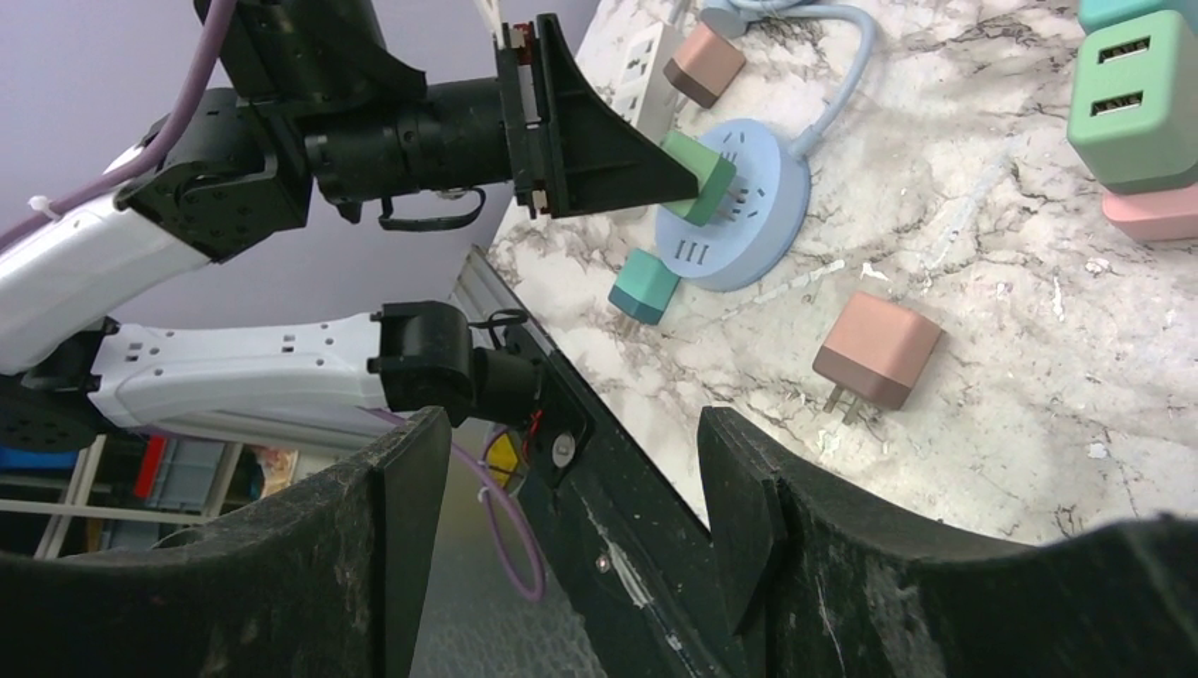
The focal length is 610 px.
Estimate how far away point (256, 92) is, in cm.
29.7
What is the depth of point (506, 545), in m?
0.541
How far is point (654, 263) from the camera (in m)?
0.436
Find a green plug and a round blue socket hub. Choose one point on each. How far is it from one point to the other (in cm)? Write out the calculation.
Green plug: at (712, 168), depth ≈ 35.2 cm
Round blue socket hub: at (725, 253), depth ≈ 36.9 cm
Offset across the image ≈ 4.8 cm
Depth offset = 36.9 − 35.2 = 1.7 cm
Straight-line distance = √(offset across the image² + depth offset²) = √(4.8² + 1.7²) = 5.1 cm
